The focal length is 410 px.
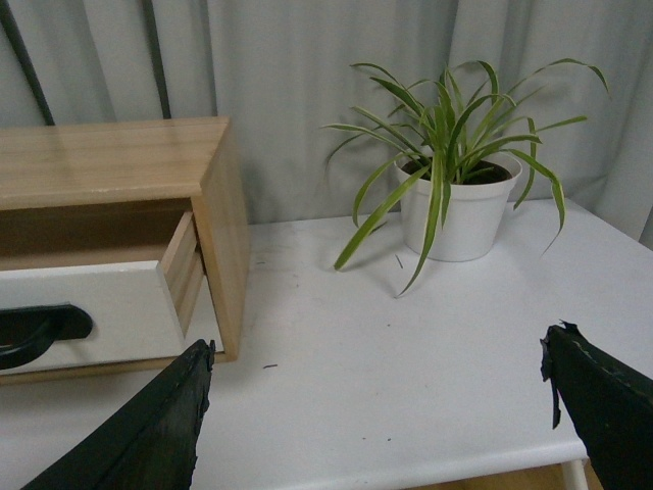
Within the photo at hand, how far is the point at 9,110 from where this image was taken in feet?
1.89

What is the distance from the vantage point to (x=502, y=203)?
1.935 feet

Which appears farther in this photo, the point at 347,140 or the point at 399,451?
the point at 347,140

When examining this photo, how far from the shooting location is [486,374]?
440mm

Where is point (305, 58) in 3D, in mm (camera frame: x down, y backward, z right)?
(-283, -599, -32)

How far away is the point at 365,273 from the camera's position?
0.61 m

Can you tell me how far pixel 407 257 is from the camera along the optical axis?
2.113 ft

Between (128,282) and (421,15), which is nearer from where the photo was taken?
(128,282)

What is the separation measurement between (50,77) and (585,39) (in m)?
0.79

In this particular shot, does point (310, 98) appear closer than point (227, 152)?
No

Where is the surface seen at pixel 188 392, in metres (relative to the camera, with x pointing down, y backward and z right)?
(0.030, -0.085, -0.029)

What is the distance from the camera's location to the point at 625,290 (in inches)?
21.99

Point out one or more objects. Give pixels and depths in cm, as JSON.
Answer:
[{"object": "drawer", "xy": [102, 311], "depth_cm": 27.7}]

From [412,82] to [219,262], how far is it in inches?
17.15

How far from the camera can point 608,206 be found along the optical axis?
0.74 m

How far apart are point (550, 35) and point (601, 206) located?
13.27 inches

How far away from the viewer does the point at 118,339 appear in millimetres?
291

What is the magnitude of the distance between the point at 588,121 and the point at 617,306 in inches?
13.48
